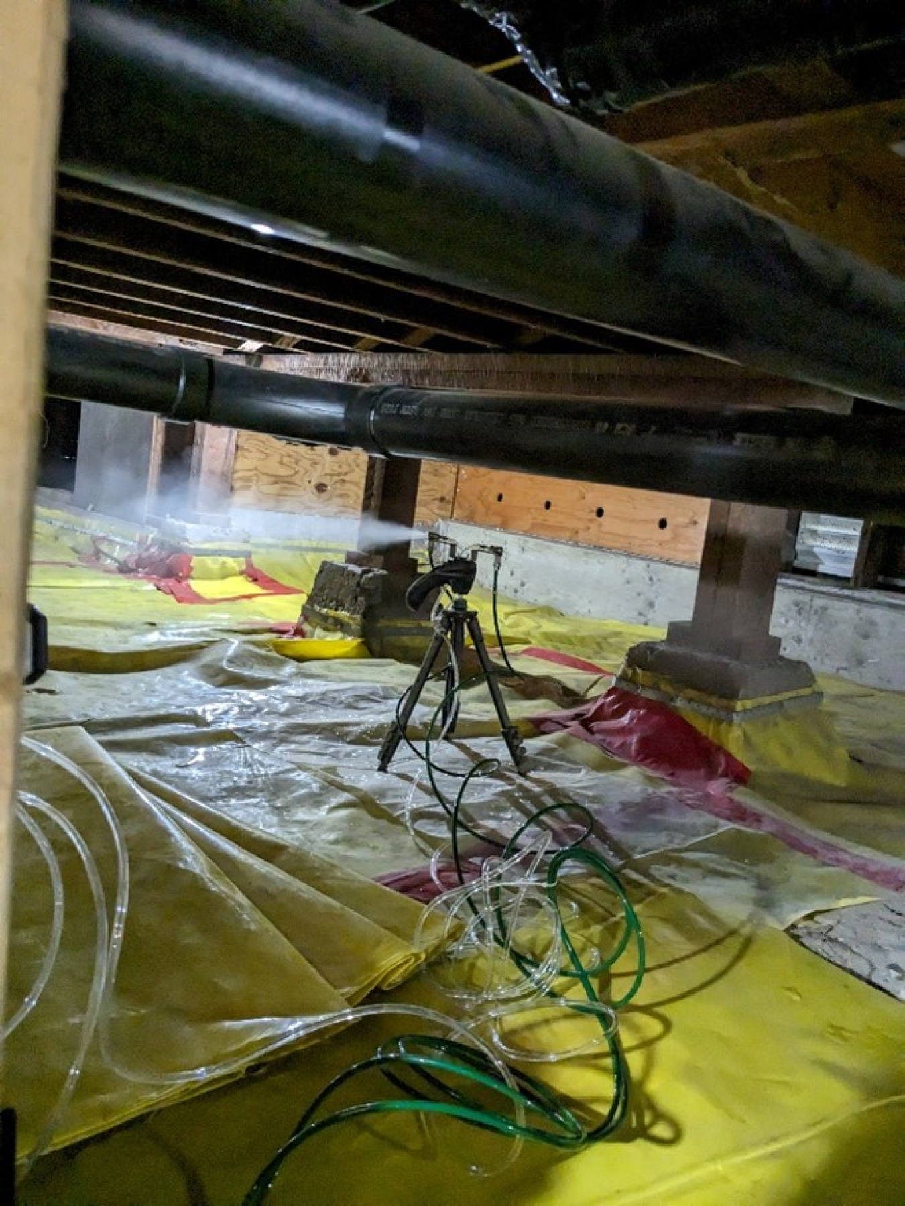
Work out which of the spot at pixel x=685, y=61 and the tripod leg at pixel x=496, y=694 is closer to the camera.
Looks like the spot at pixel x=685, y=61.
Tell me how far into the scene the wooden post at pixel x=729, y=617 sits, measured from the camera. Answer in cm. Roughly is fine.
Looks like 263 cm.
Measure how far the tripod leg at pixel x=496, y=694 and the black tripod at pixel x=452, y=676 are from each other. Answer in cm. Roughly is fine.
Close to 11 cm.
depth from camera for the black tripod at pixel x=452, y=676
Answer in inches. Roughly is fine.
94 in from the camera.
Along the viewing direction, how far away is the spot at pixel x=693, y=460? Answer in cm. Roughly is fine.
191 cm from the camera.
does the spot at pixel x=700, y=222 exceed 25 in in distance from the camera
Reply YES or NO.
YES.
